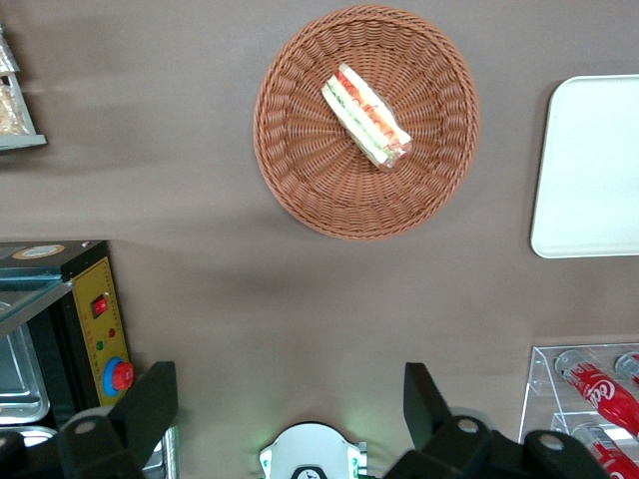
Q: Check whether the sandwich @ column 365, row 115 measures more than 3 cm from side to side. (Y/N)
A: Y
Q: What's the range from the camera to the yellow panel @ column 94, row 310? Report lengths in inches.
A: 21.7 in
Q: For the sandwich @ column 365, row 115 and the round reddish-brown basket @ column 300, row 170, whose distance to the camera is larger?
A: The round reddish-brown basket
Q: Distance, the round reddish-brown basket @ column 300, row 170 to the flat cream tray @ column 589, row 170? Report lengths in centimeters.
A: 43.2 cm
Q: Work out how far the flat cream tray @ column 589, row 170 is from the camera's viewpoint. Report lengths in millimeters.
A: 574 mm
